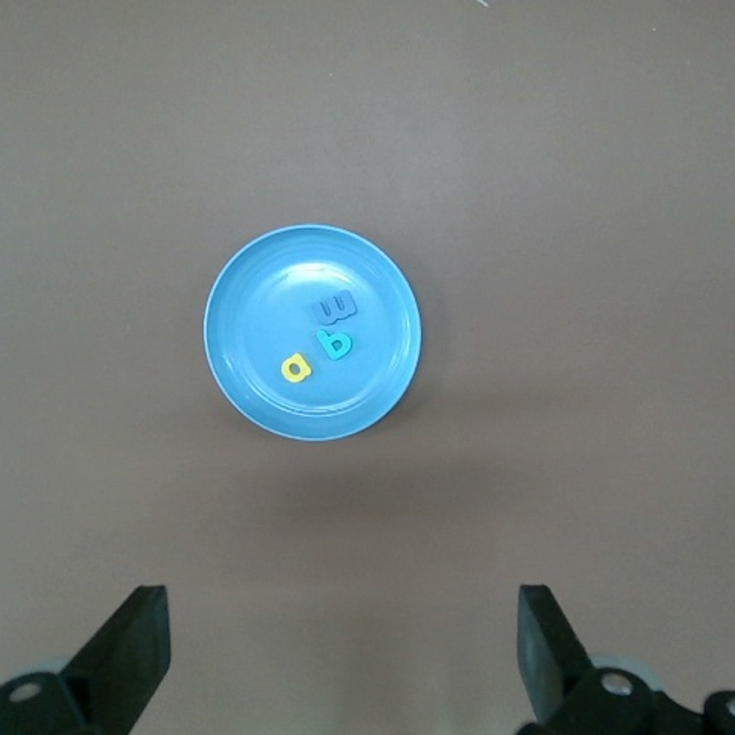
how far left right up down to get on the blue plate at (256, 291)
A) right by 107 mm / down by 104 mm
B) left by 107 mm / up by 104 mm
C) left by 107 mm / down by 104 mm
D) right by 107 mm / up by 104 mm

B)

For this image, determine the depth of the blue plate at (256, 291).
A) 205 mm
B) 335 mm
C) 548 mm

C)

